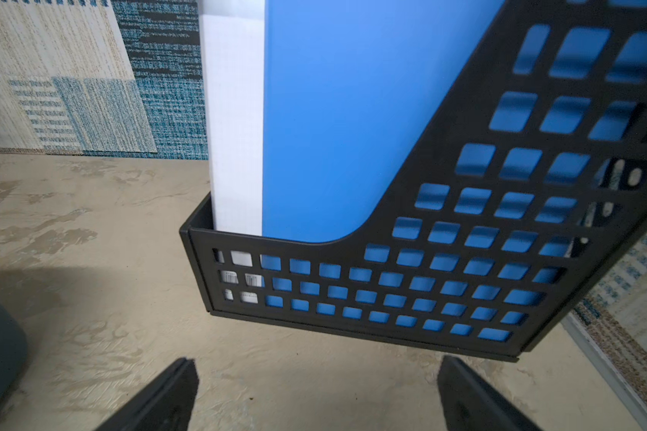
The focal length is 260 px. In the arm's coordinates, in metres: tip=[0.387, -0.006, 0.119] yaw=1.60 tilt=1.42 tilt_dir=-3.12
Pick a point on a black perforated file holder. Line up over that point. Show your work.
Black perforated file holder: at (506, 237)
Where the gripper would land: below the image
Error right in the image: about 0.103 m
Error up in the image: about 0.065 m
Image right, in the arm's axes = (cos(yaw), sin(yaw)) = (cos(1.60), sin(1.60)) = (-0.029, 1.000)
Image up, in the arm's axes = (-sin(yaw), cos(yaw)) = (-1.000, -0.029)
Move = error right * image right + error up * image up = 0.103 * (-0.029, 1.000) + 0.065 * (-1.000, -0.029) = (-0.068, 0.101) m
New position = tip + move = (0.387, -0.006) + (-0.068, 0.101) = (0.319, 0.095) m
Length of the move = sqrt((-0.068)^2 + 0.101^2) = 0.122 m
Lined up before moving (within 0.02 m)? 0.122 >= 0.02, so no
